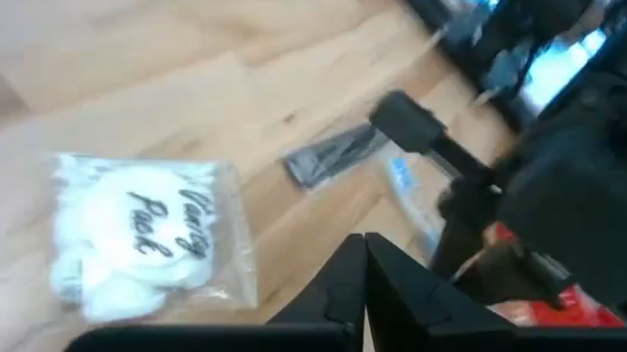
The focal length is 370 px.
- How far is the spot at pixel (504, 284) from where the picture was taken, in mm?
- 173 mm
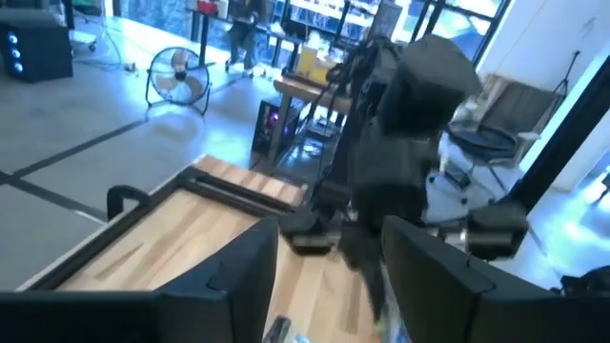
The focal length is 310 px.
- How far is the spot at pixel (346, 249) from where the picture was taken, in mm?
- 241 mm
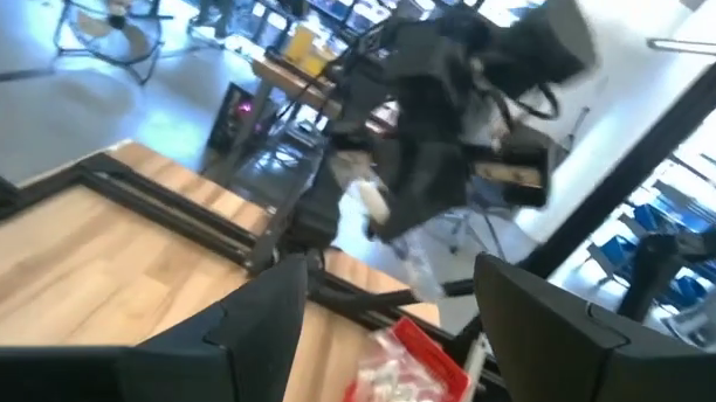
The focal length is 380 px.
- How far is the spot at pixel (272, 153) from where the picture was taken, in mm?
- 2625 mm
